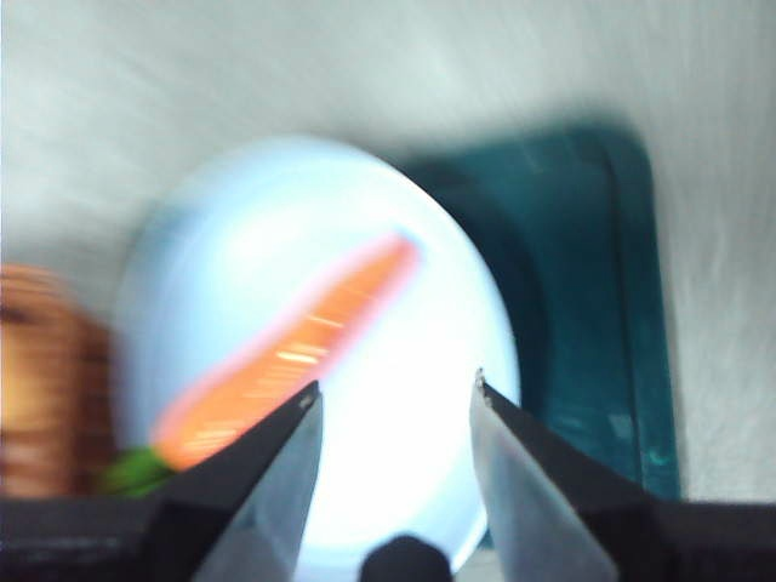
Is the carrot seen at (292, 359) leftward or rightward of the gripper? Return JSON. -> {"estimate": "left"}
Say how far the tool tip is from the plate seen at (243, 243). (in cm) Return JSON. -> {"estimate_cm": 17.0}
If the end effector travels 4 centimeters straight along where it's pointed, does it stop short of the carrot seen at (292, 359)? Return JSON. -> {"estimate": true}
